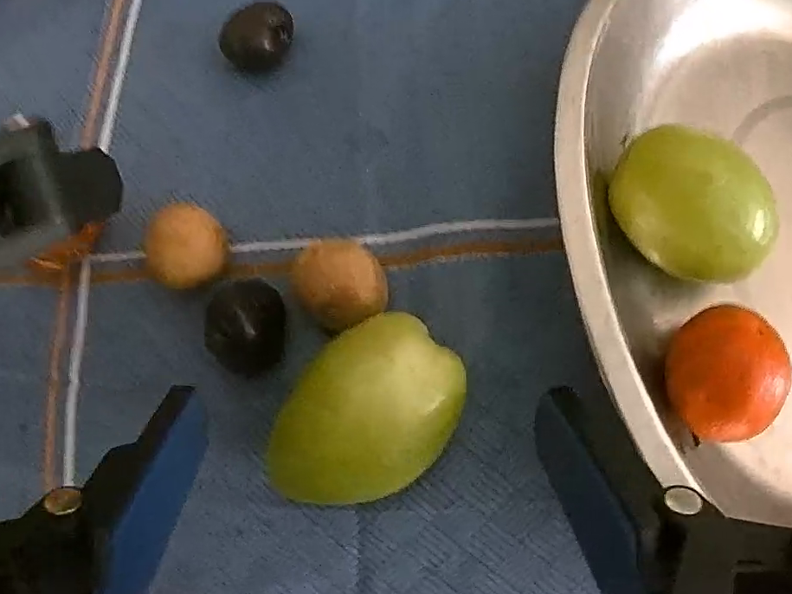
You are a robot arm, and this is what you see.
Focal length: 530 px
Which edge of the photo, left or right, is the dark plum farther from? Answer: right
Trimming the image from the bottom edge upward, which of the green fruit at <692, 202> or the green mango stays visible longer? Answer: the green fruit
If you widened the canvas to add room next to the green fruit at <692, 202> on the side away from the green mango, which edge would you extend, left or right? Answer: right
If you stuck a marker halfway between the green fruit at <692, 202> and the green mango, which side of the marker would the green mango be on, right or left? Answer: left
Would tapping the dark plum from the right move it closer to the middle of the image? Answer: no
